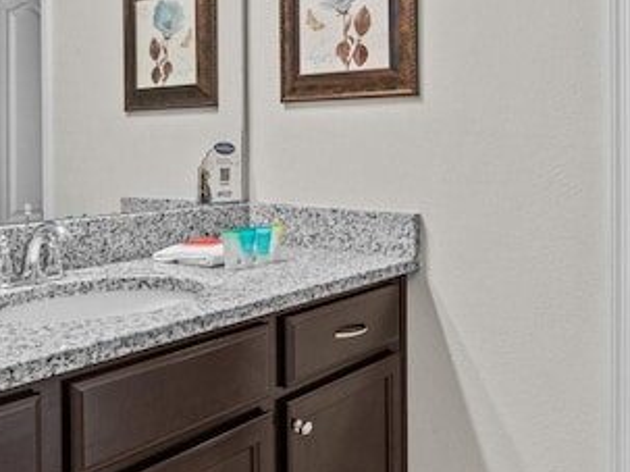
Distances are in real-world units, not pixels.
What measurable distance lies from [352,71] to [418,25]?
0.74ft

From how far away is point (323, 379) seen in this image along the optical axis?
1614mm

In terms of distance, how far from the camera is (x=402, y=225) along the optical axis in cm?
184

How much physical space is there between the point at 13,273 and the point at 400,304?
896 millimetres

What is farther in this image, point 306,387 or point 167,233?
point 167,233

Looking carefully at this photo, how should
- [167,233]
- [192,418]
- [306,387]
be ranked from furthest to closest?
1. [167,233]
2. [306,387]
3. [192,418]

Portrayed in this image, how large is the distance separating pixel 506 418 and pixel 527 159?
61 cm

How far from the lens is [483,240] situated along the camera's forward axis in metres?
1.74

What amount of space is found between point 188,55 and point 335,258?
755mm

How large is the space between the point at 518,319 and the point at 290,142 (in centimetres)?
82

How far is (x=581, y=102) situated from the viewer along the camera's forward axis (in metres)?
1.55

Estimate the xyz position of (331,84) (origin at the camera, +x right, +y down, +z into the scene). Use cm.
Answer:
(5, -42, 198)

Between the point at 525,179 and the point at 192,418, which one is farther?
the point at 525,179

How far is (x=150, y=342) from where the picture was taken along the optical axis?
1.20 m

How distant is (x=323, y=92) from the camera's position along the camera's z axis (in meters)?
2.00

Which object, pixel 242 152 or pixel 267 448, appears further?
pixel 242 152

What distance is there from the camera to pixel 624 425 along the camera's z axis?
1561 millimetres

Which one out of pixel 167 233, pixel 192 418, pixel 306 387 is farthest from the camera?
pixel 167 233

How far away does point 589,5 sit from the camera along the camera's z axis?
1.52 m

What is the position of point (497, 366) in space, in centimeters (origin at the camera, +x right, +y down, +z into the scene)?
(44, 31, 174)

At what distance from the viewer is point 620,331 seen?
155 cm

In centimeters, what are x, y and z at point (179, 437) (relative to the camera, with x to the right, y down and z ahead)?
(-23, 34, 130)

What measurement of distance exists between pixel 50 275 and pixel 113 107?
51cm
